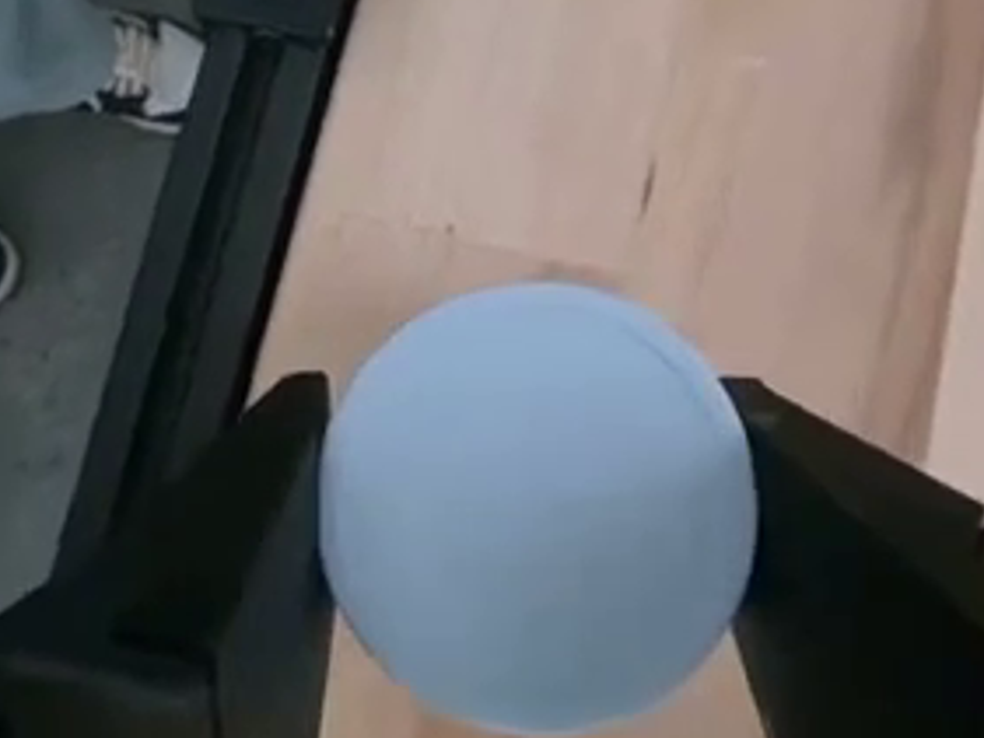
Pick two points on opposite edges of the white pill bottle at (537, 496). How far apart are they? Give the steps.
Real size ≈ 3.5 cm
Edge pixels: (537, 285), (537, 732)
Apparent size = 732 − 285 = 447 px
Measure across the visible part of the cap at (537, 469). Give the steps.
Real size ≈ 3.5 cm
Edge pixels: (537, 285), (537, 732)
Apparent size = 732 − 285 = 447 px
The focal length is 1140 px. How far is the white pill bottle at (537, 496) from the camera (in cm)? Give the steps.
Distance from the camera = focal length × real size ÷ apparent size = 1140 × 3.5 ÷ 447 = 8.9 cm
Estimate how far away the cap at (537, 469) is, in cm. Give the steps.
Distance from the camera = focal length × real size ÷ apparent size = 1140 × 3.5 ÷ 447 = 8.9 cm
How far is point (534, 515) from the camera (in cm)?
8.9
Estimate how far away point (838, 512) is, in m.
0.08
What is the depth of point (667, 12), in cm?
17.5
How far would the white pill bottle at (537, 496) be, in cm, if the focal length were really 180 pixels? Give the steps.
Distance from the camera = focal length × real size ÷ apparent size = 180 × 3.5 ÷ 447 = 1.4 cm
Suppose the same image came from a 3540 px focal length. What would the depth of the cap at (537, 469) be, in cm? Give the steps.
Distance from the camera = focal length × real size ÷ apparent size = 3540 × 3.5 ÷ 447 = 27.7 cm
